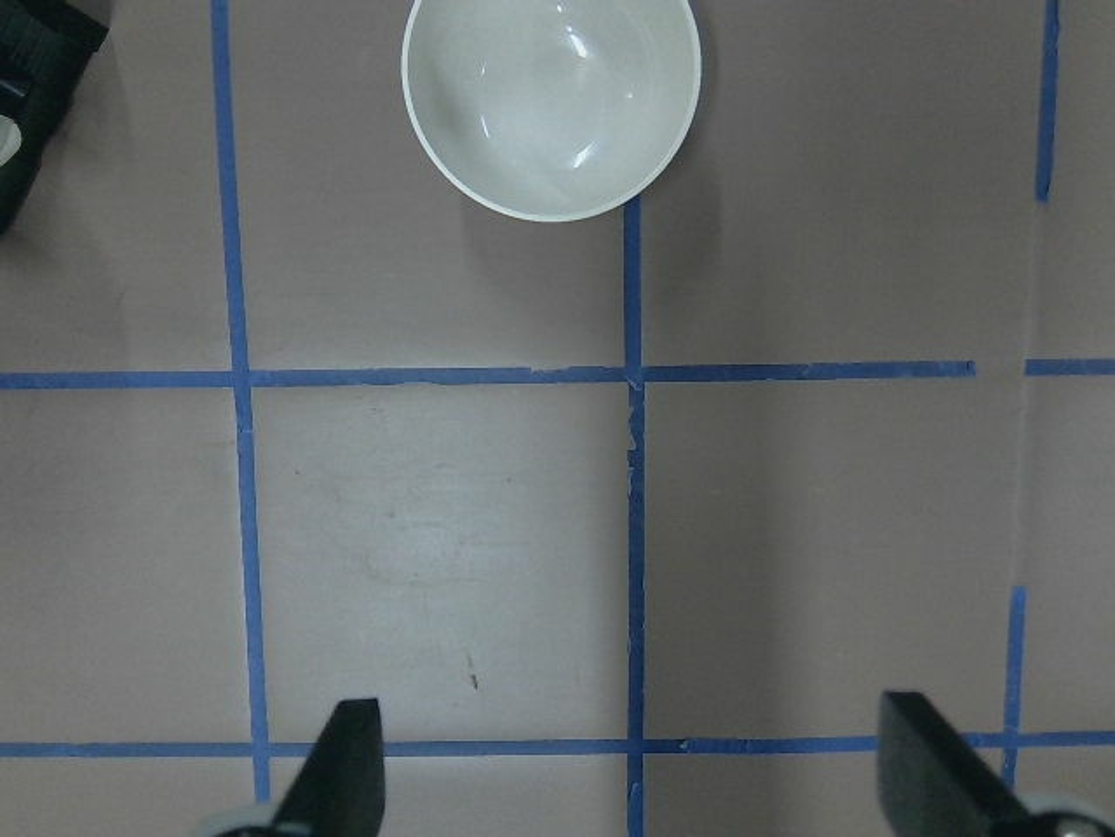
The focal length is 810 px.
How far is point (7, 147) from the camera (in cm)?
44.3
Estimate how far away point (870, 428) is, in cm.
49.5
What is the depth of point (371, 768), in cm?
13.8
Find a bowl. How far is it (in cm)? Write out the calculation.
Location: (551, 105)
Edge pixels: (408, 110), (694, 110)
Apparent span = 694 − 408 = 286 px
Real span ≈ 15.1 cm
Distance = focal length × real span ÷ apparent span = 810 × 15.1 ÷ 286 = 42.8 cm
